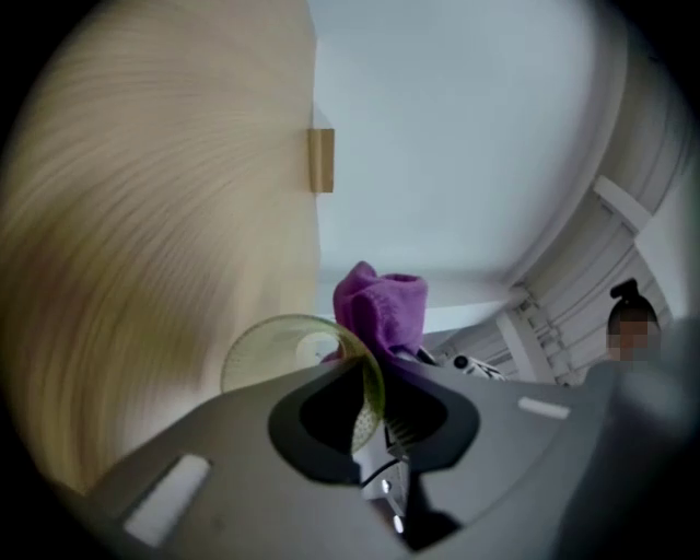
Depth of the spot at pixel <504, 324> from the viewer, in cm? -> 143.9 cm
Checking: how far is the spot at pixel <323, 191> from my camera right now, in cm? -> 58.4 cm
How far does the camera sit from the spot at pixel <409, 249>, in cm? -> 99.2 cm
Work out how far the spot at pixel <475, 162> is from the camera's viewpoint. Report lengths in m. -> 0.569 m
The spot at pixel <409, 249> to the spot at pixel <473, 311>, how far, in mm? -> 828 mm
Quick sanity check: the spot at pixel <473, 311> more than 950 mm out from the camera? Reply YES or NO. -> YES
